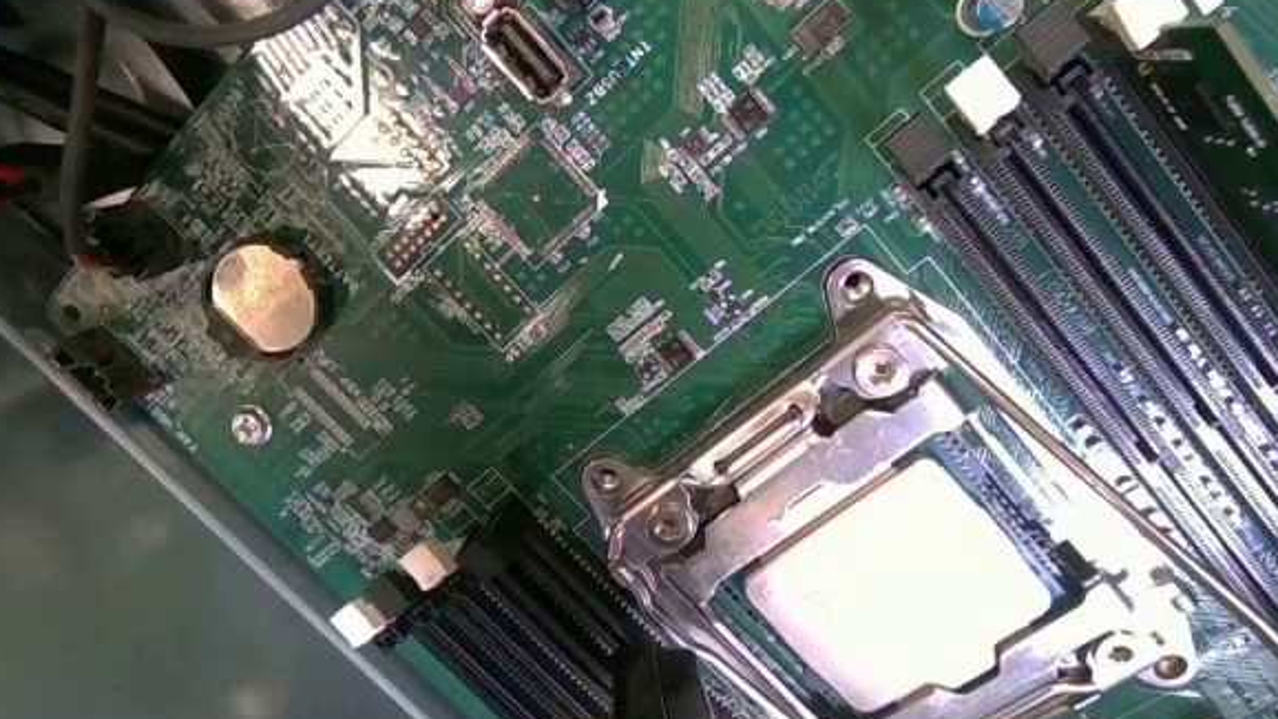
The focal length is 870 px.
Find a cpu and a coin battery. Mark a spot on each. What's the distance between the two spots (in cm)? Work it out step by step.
Cpu: at (923, 582), depth ≈ 15.4 cm
Coin battery: at (264, 293), depth ≈ 15.6 cm
Offset across the image ≈ 12.8 cm
Depth offset = 15.6 − 15.4 = 0.2 cm
Distance = √(offset across the image² + depth offset²) = √(12.8² + 0.2²) = 12.8 cm
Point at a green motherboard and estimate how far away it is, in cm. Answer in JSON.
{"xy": [549, 198], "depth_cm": 14.7}
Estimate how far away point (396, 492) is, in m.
0.173
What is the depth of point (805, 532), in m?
0.154
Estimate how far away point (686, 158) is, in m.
0.142
